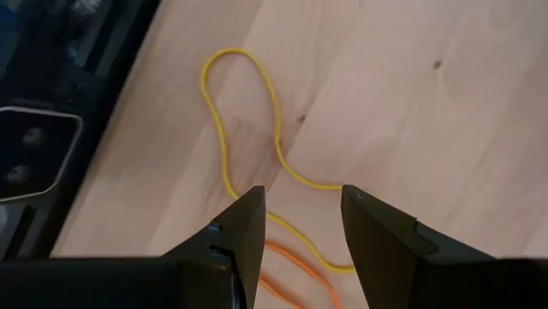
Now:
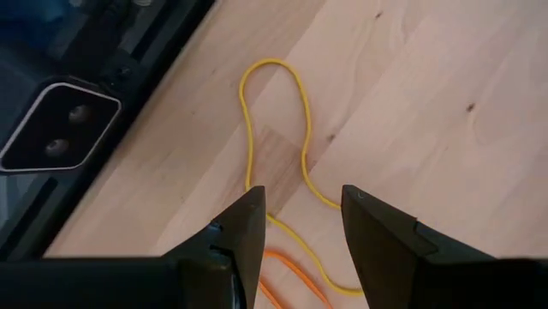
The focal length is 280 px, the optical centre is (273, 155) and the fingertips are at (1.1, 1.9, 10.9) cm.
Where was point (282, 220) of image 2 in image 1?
[267, 209]
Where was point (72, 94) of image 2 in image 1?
[20, 118]
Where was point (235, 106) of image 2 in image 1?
[199, 101]
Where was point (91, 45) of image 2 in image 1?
[33, 64]
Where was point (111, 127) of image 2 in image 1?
[79, 144]
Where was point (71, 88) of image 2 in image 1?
[17, 112]
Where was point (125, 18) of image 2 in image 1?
[64, 32]
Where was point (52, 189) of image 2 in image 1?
[31, 216]
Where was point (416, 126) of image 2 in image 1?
[385, 93]
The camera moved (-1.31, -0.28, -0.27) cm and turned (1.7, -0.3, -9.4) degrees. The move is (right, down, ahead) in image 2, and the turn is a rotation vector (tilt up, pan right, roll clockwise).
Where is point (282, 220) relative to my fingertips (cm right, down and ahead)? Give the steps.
In image 1: (267, 209)
Lens distortion: small
Without the rotation = (267, 209) rotated by (-1.7, 0.3, 9.4) degrees = (259, 216)
Disparity in x = 259 − 282 = -23 px
Pixels from centre = 259 − 273 = -14 px
Depth = (focal length × move right − pixels from centre × move ahead) ÷ disparity = (280 × (-1.31) − (-14) × (-0.27)) ÷ (-23) = (-366.8 − 3.78) ÷ (-23) = -370.58 ÷ (-23) = 16.1 cm
Right of the camera = (x − centre x) × depth ÷ focal length = (282 − 273) × 16.1 ÷ 280 = 0.5 cm
Down from the camera = (y − centre y) × depth ÷ focal length = (220 − 155) × 16.1 ÷ 280 = 3.7 cm
From the fingertips = (right, down, depth) − fingertips = (0.5, 3.7, 16.1) − (1.1, 1.9, 10.9) = (-0.6, 1.8, 5.2) cm
Between the fingers? no
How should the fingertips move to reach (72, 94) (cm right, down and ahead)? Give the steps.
In image 1: (20, 118)
Lens distortion: small
Without the rotation = (20, 118) rotated by (-1.7, 0.3, 9.4) degrees = (33, 86)
Disparity in x = 33 − 72 = -39 px
Pixels from centre = 33 − 273 = -240 px
Depth = (focal length × move right − pixels from centre × move ahead) ÷ disparity = (280 × (-1.31) − (-240) × (-0.27)) ÷ (-39) = (-366.8 − 64.8) ÷ (-39) = -431.6 ÷ (-39) = 11.1 cm
Right of the camera = (x − centre x) × depth ÷ focal length = (72 − 273) × 11.1 ÷ 280 = -8.0 cm
Down from the camera = (y − centre y) × depth ÷ focal length = (94 − 155) × 11.1 ÷ 280 = -2.4 cm
From the fingertips = (right, down, depth) − fingertips = (-8.0, -2.4, 11.1) − (1.1, 1.9, 10.9) = (-9.1, -4.3, 0.2) cm
Between the fingers? no
